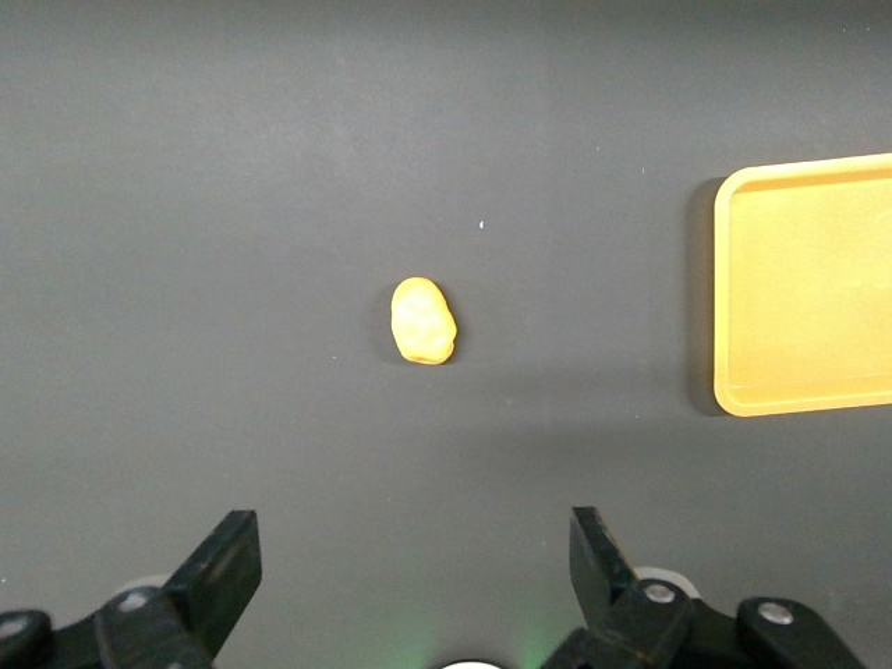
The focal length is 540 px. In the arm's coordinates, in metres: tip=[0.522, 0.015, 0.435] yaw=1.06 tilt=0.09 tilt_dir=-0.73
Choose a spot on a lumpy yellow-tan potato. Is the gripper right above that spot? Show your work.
Lumpy yellow-tan potato: pixel (423, 324)
Going straight down, the gripper lands at: (448, 332)
Offset right in the image ≈ -0.025 m
Offset up in the image ≈ 0.010 m
Image right, in the arm's axes = (cos(yaw), sin(yaw)) = (cos(1.06), sin(1.06)) = (0.489, 0.872)
Image up, in the arm's axes = (-sin(yaw), cos(yaw)) = (-0.872, 0.489)
Move = offset right * image right + offset up * image up = -0.025 * (0.489, 0.872) + 0.010 * (-0.872, 0.489) = (-0.021, -0.017) m
Goal = tip + move = (0.522, 0.015) + (-0.021, -0.017) = (0.501, -0.002) m
Distance to move = sqrt((-0.021)^2 + (-0.017)^2) = 0.027 m
Lined up (within 0.02 m)? 0.027 >= 0.02, so no
